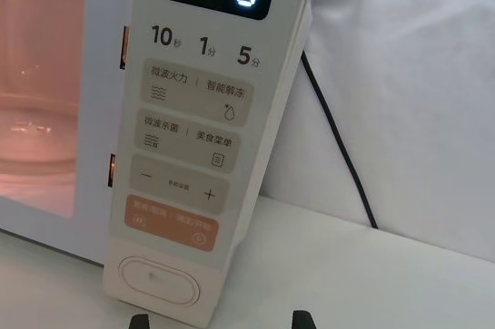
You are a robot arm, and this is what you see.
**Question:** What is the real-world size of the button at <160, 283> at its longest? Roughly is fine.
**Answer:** Roughly 58 millimetres.

